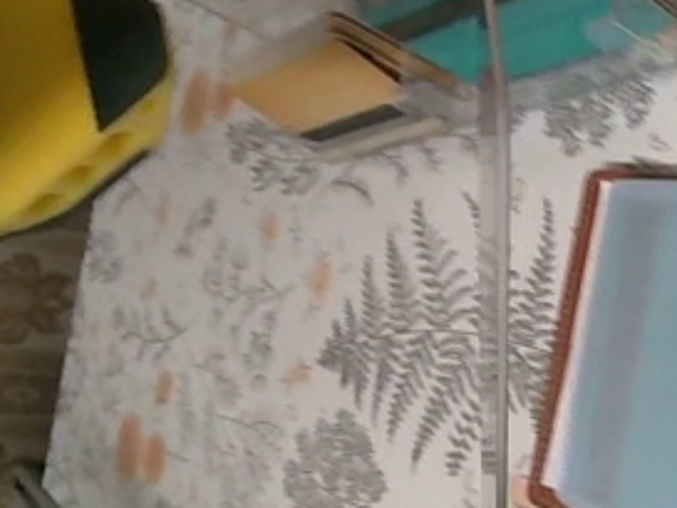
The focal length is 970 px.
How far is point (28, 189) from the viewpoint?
8.26 inches

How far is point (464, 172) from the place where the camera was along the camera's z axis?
1.151ft

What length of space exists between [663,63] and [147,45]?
156 mm

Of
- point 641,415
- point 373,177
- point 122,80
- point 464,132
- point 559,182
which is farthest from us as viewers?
point 373,177

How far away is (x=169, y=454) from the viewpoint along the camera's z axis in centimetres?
53.5

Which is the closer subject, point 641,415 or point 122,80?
point 122,80

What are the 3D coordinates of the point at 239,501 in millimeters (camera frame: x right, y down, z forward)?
(-44, 115, 461)

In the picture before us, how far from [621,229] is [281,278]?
0.714 ft

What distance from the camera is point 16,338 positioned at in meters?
0.754

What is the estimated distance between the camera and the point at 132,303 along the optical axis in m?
0.614

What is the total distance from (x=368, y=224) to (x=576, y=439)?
155 mm

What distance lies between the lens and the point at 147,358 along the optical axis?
58.2cm

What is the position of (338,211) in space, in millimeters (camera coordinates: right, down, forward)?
(1, -18, 421)

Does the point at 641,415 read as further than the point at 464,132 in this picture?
No

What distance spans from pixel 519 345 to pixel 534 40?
98 millimetres

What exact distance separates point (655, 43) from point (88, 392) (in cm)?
48.5

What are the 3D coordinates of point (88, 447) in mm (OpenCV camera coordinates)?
(-156, 123, 645)

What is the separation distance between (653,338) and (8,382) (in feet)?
1.983

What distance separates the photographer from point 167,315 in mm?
566

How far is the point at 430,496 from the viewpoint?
0.340 m

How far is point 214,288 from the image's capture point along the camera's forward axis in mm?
516

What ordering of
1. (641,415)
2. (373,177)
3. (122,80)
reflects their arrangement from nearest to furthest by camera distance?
(122,80)
(641,415)
(373,177)

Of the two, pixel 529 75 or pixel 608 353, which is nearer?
pixel 608 353
